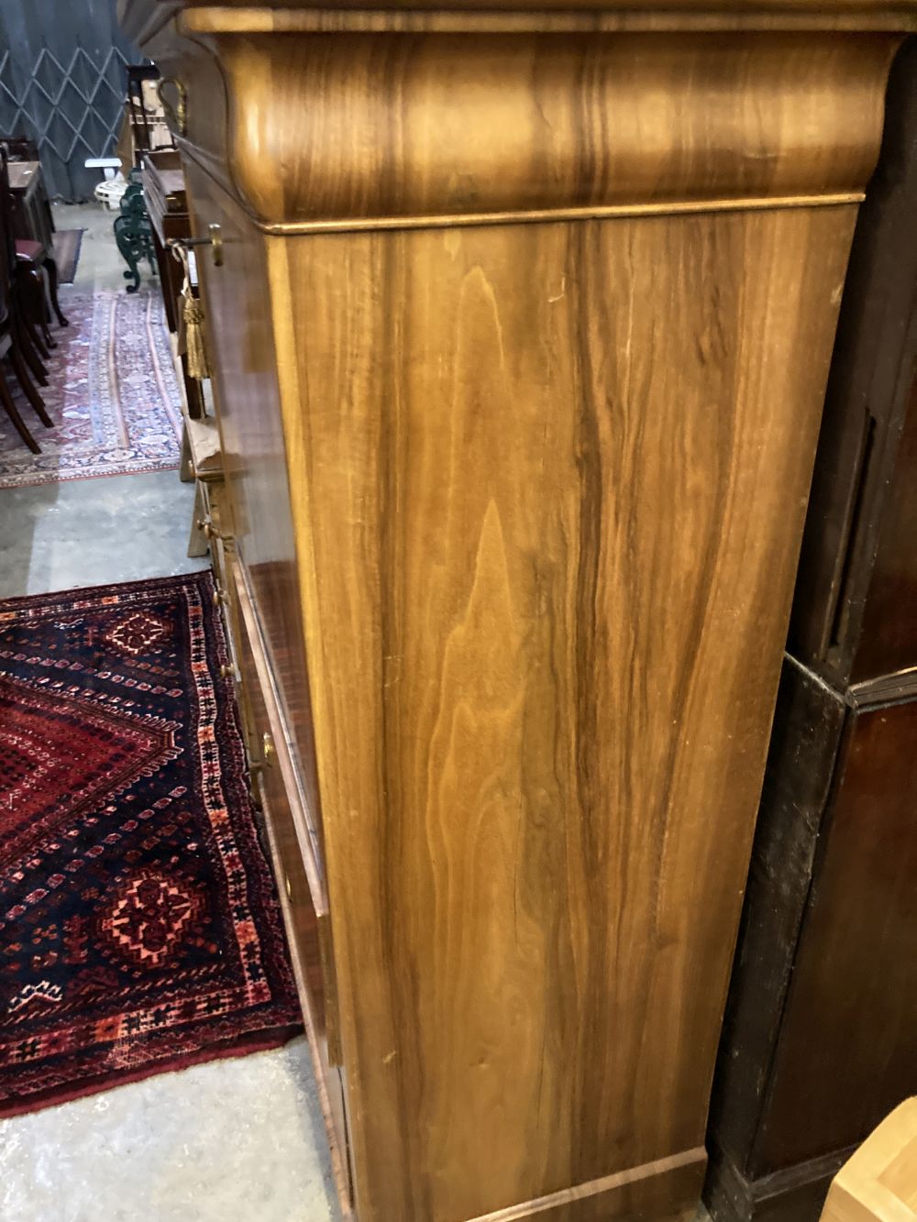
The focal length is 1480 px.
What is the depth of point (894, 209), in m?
1.405
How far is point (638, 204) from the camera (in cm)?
135.7
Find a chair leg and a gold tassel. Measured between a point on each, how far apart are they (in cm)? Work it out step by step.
Chair leg: pixel (29, 388), depth ≈ 463.2 cm
Gold tassel: pixel (193, 337), depth ≈ 221.8 cm
Offset in the image plane ≈ 98.8 cm
Depth offset = 463.2 − 221.8 = 241.4 cm
Distance = √(offset in the image plane² + depth offset²) = √(98.8² + 241.4²) = 260.8 cm
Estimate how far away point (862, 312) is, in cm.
144.6
